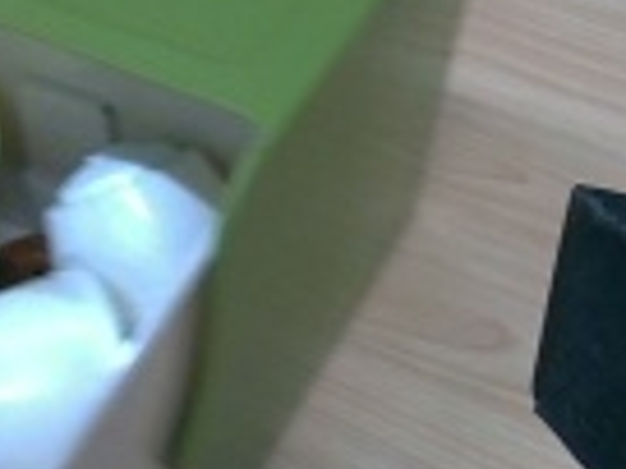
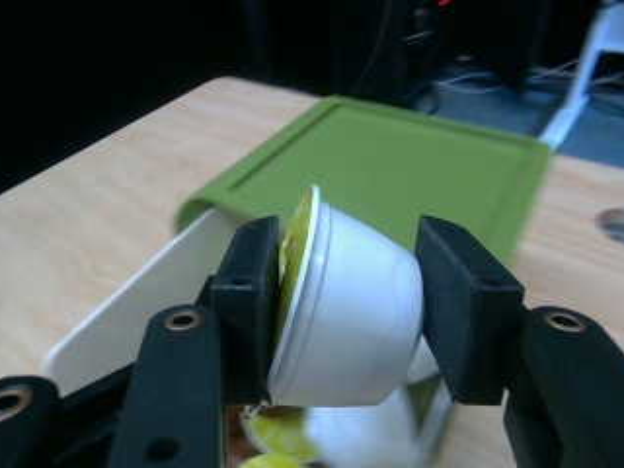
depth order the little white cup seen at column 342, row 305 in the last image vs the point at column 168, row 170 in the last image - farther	The point at column 168, row 170 in the last image
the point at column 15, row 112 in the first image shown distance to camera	24.0 centimetres
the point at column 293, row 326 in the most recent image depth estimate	7.5 centimetres
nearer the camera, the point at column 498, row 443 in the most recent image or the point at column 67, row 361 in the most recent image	The point at column 67, row 361 in the most recent image
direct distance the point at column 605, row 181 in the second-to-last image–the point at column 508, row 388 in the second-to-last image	9.0 centimetres
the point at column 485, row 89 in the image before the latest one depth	37.1 centimetres
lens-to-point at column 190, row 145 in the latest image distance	49.7 centimetres
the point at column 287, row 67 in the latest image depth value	152.8 centimetres
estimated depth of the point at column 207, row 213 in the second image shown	21.0 centimetres
